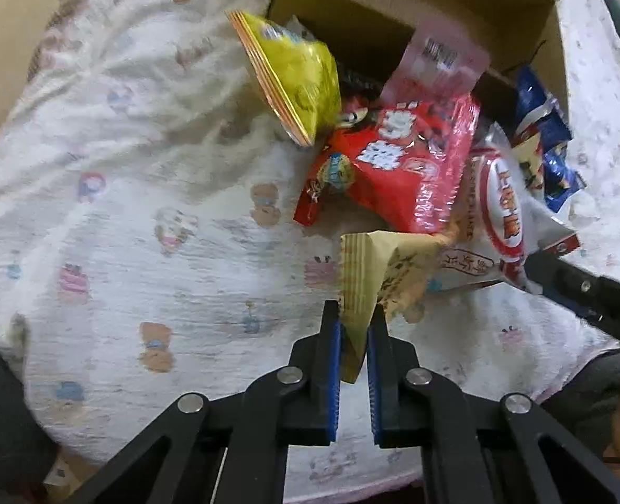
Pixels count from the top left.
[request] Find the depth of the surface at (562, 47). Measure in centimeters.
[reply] 20.9 cm.
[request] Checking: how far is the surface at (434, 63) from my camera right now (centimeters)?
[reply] 18.4 cm.
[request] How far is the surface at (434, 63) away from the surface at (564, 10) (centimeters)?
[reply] 81.9 cm.
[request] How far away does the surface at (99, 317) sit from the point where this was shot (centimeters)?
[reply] 15.6 cm.
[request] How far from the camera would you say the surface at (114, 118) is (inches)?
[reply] 7.4 in.
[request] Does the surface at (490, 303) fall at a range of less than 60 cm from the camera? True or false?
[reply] True.
